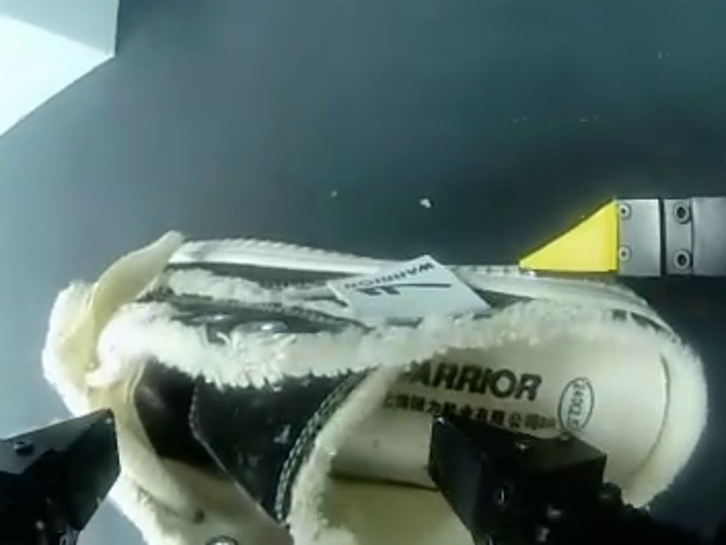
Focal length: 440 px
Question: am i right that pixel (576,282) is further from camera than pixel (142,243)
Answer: No.

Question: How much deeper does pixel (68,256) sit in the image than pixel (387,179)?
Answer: 0.065 m.

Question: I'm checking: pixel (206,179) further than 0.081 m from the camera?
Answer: Yes.

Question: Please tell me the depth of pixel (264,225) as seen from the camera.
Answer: 0.185 m.

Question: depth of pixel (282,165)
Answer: 0.181 m.

